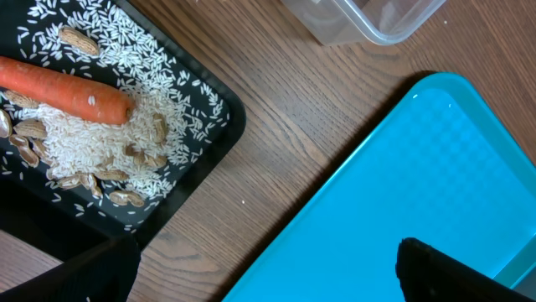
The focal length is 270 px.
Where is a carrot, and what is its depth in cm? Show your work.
Pixel: (69, 92)
Opposite edges: (59, 109), (68, 75)
Apparent span = √((68 − 59)² + (109 − 75)²) = 35 px
True span ≈ 2.6 cm
Distance = focal length × true span ÷ apparent span = 270 × 2.6 ÷ 35 = 20.1 cm
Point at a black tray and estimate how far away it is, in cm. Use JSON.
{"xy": [39, 221], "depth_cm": 22.2}
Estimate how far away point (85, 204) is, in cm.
24.0
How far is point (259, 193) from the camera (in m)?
0.272
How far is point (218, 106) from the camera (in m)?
0.243
